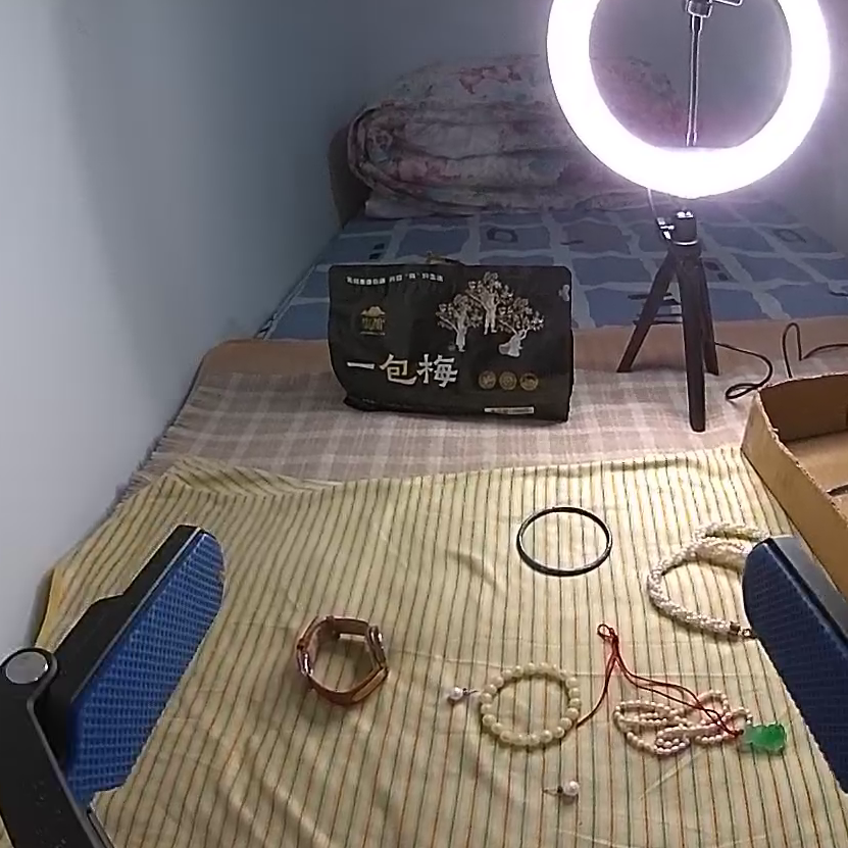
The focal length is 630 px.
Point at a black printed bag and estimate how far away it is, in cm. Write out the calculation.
Position in the image: (450, 354)
Edges: (326, 334), (573, 344)
Size in pixels = √((573 − 326)² + (344 − 334)²) = 247 px
Actual size ≈ 24.1 cm
Distance from the camera = focal length × actual size ÷ size in pixels = 630 × 24.1 ÷ 247 = 61.5 cm
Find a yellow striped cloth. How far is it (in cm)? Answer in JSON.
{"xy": [373, 837], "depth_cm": 26.2}
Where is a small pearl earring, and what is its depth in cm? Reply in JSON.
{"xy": [567, 788], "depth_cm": 28.1}
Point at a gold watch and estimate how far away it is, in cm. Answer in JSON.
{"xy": [343, 658], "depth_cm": 37.0}
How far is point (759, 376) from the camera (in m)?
0.651
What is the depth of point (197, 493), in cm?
51.3
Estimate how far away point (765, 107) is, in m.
0.492
